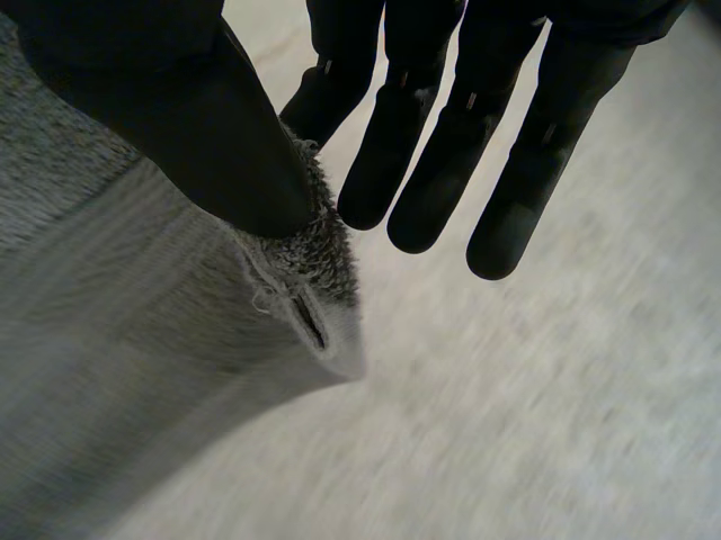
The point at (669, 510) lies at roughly 0.610 meters from the camera.
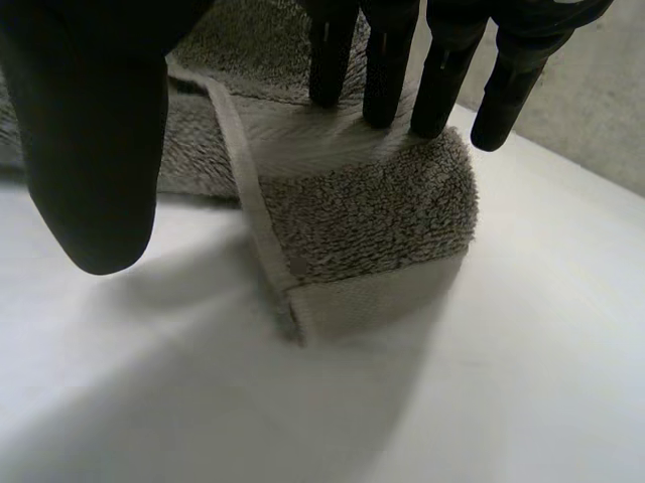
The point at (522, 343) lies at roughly 0.163 meters from the camera.
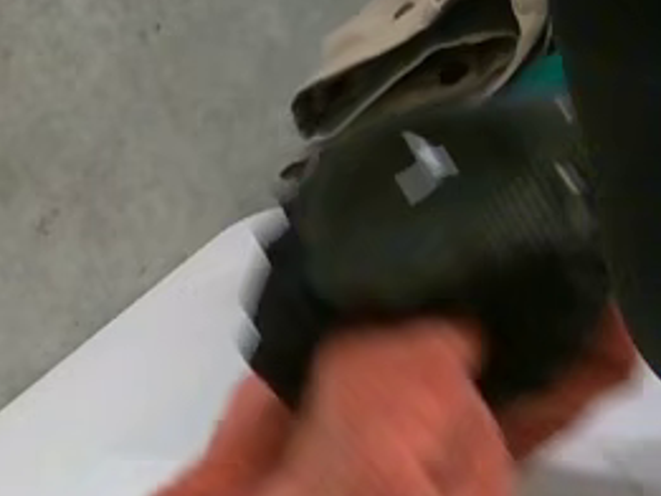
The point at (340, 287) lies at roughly 0.309 meters from the camera.
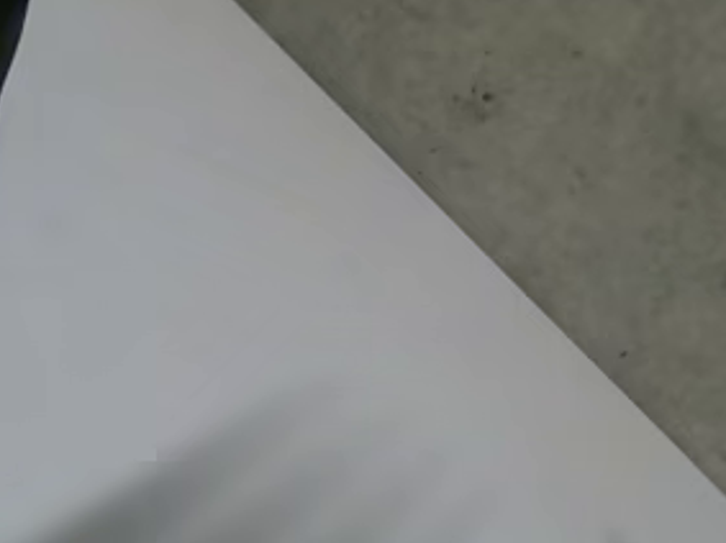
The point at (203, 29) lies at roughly 0.642 meters from the camera.
